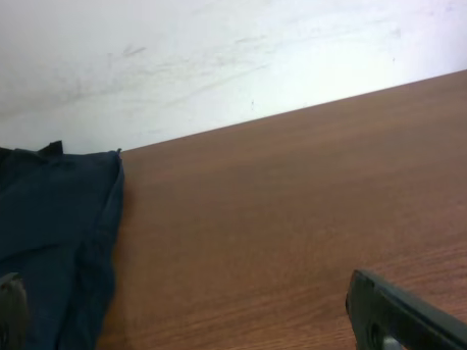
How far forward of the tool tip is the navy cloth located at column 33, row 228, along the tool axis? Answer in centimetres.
Around 23.0 cm.

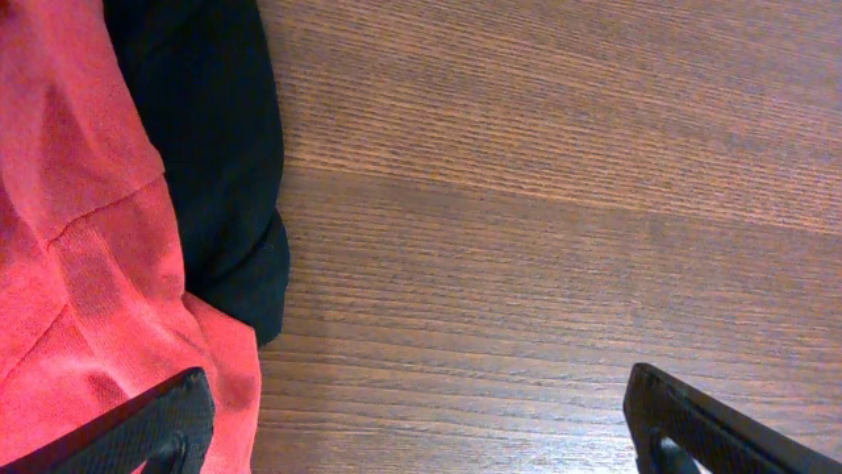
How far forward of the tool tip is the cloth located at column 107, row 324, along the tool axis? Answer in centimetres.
Around 2.3 cm.

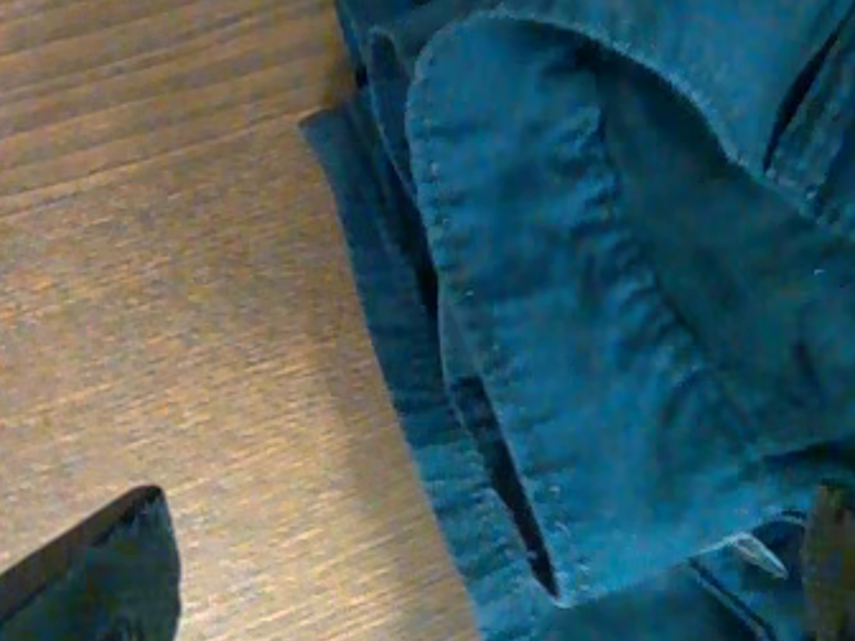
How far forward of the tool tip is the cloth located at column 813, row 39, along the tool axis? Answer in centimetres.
Around 8.4 cm.

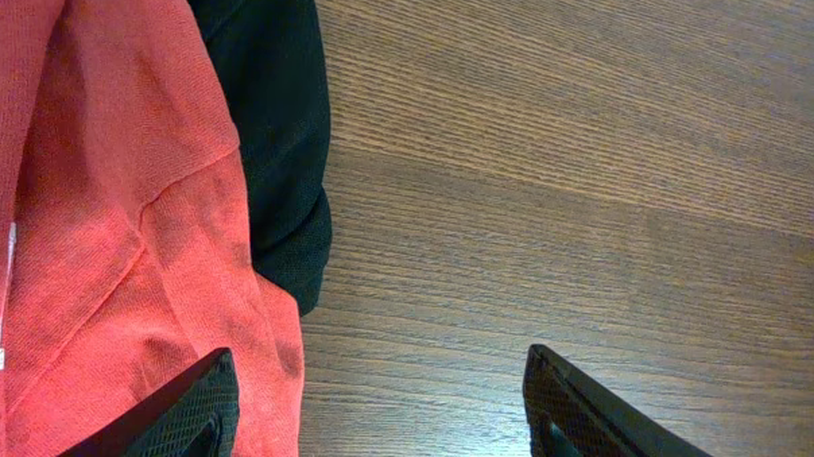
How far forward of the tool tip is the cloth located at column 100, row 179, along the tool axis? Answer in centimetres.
Around 4.9 cm.

